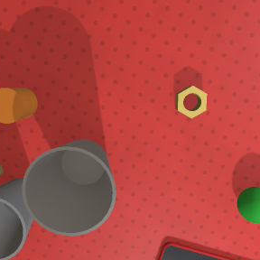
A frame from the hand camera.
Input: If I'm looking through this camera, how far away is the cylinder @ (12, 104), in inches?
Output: 11.3
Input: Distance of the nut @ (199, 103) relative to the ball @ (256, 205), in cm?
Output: 13.1
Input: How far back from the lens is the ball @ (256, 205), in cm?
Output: 32.0
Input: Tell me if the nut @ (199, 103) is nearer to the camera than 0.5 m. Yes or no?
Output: Yes.
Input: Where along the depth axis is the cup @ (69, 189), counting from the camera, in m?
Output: 0.330
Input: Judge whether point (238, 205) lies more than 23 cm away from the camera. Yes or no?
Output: Yes.
